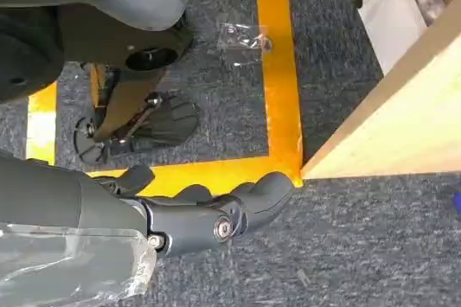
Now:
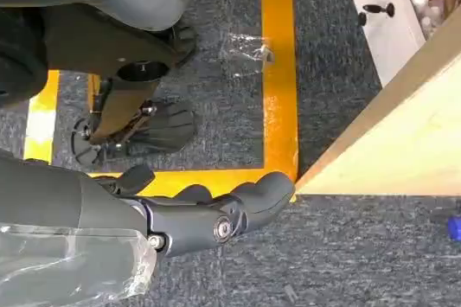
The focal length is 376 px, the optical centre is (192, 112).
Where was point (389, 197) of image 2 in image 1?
[395, 177]
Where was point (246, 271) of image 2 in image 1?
[258, 259]
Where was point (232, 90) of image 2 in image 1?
[232, 80]
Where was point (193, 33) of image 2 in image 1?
[190, 25]
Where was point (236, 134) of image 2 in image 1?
[239, 123]
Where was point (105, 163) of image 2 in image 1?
[109, 161]
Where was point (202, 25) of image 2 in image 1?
[199, 17]
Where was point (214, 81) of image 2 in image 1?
[213, 72]
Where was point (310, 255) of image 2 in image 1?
[320, 239]
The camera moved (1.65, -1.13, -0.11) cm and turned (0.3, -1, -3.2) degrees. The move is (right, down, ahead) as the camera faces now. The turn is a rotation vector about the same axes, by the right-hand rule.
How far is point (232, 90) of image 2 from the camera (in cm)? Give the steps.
Same point in image 1: (232, 80)
Lens distortion: small
Corrected for the turn = (232, 80) rotated by (-0.3, 1, 3.2) degrees = (240, 84)
Shift in x = 240 − 232 = 8 px, too small to triangulate
Depth ≈ 72.4 cm
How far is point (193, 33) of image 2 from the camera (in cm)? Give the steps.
Same point in image 1: (190, 25)
Lens distortion: small
Corrected for the turn = (190, 25) rotated by (-0.3, 1, 3.2) degrees = (201, 27)
Shift in x = 201 − 193 = 8 px, too small to triangulate
Depth ≈ 76.5 cm
